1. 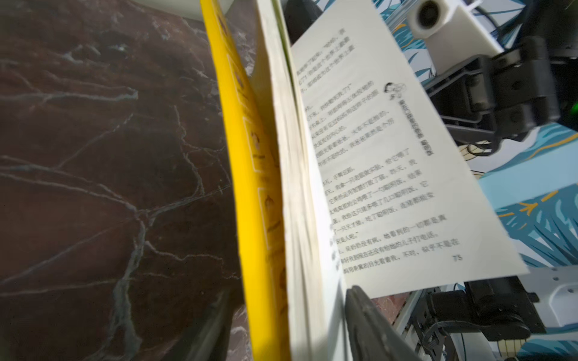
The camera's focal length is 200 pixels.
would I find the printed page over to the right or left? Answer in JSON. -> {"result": "right"}
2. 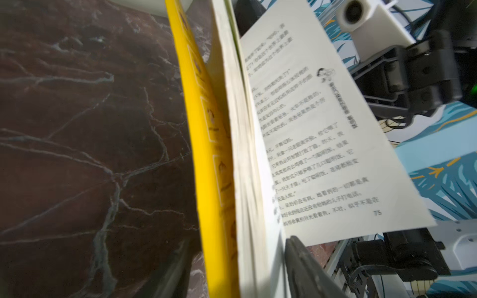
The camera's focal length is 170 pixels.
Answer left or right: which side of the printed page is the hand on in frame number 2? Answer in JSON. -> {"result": "left"}
